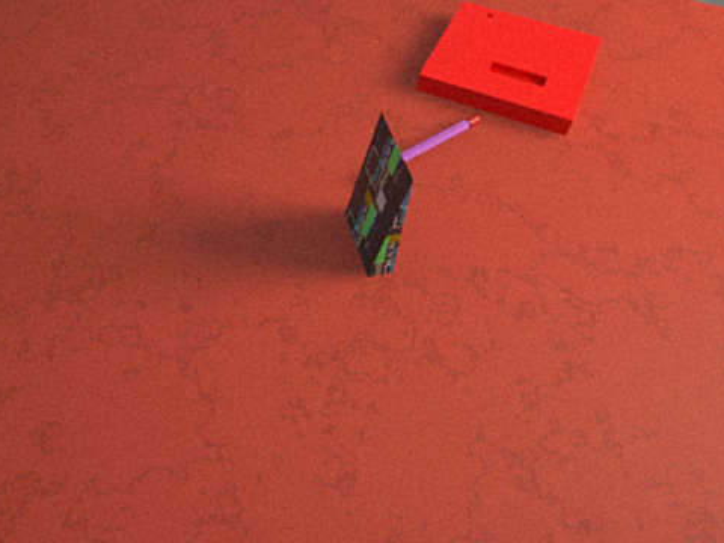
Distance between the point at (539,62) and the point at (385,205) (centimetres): 25.5
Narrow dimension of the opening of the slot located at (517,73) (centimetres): 1.5
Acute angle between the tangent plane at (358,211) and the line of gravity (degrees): 11
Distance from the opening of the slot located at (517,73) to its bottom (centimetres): 0.7
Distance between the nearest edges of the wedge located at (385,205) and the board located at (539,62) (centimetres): 14.6
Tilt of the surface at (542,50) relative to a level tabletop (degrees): 0
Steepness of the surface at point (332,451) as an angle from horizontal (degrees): 0
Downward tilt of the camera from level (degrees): 56
